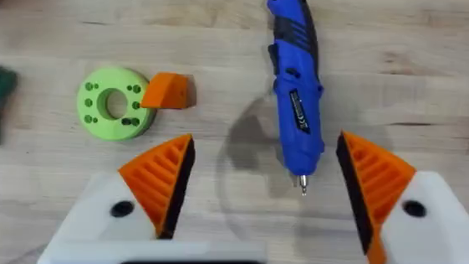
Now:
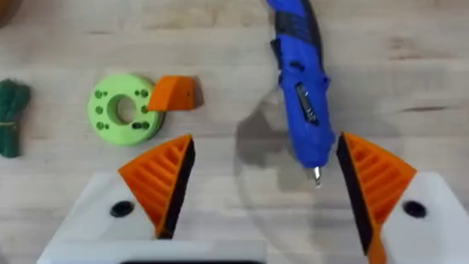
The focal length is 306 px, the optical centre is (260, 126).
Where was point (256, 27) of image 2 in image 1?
[254, 30]
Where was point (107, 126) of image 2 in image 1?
[95, 120]
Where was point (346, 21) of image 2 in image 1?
[343, 33]
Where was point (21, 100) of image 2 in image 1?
[6, 86]
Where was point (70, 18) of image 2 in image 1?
[65, 7]
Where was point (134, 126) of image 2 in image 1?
[123, 121]
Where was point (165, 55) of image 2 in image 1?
[161, 52]
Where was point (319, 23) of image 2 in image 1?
[317, 32]
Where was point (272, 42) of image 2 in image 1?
[269, 47]
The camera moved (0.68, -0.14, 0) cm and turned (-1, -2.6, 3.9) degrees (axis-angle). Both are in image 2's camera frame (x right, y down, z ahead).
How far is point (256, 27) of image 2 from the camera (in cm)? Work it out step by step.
Match in image 1: (254, 30)
Lens distortion: small
With the camera's turn undone = (254, 30) rotated by (1, 2.6, -3.9) degrees = (261, 24)
Disparity in x = 261 - 256 = 5 px, too small to triangulate
Depth ~ 36.9 cm
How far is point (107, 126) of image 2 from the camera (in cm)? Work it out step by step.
Match in image 1: (95, 120)
Lens distortion: small
With the camera's turn undone = (95, 120) rotated by (1, 2.6, -3.9) degrees = (112, 125)
Disparity in x = 112 - 107 = 5 px, too small to triangulate
Depth ~ 37.5 cm
